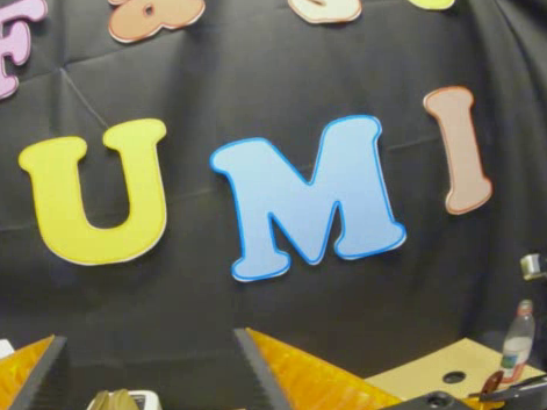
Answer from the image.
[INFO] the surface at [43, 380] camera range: 10cm
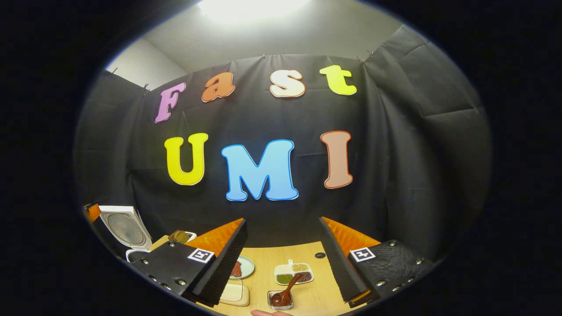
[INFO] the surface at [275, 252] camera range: 58cm
